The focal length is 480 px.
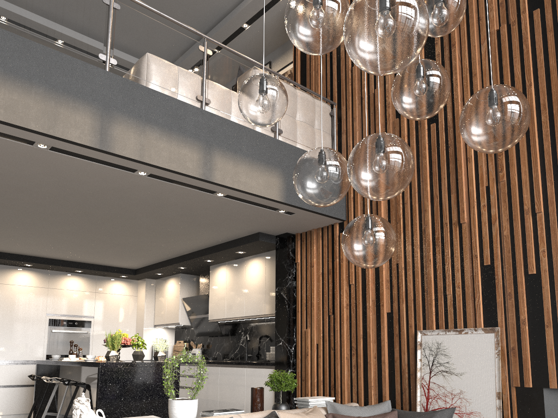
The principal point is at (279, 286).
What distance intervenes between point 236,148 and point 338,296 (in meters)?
1.85

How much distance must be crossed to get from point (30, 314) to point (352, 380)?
518 cm

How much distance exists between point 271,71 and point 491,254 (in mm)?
2679

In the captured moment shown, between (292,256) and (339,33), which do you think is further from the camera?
(292,256)

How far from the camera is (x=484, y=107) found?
5.41 feet

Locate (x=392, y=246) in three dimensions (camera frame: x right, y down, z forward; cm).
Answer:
(48, -17, 203)

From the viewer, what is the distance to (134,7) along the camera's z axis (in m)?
6.55

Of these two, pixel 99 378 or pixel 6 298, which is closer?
pixel 99 378

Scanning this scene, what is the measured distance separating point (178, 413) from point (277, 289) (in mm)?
2441

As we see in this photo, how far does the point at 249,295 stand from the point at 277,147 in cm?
232

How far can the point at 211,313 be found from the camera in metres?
6.92

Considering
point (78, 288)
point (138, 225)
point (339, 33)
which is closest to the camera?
point (339, 33)

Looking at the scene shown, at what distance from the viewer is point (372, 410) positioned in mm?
3889

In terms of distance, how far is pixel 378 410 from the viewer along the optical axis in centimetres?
390

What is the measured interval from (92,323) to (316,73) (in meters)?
5.21

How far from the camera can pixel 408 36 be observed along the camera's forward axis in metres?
1.26

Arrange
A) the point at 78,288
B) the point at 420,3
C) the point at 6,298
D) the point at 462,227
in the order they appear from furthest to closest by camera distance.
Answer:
the point at 78,288, the point at 6,298, the point at 462,227, the point at 420,3

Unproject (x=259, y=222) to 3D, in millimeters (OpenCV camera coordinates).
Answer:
(-208, -690, 5121)

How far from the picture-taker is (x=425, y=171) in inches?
171

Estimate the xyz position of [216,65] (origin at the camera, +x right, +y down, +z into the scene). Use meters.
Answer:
(-0.55, -1.95, 4.20)

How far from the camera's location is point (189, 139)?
383 cm

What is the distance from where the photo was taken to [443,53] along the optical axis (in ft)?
14.3
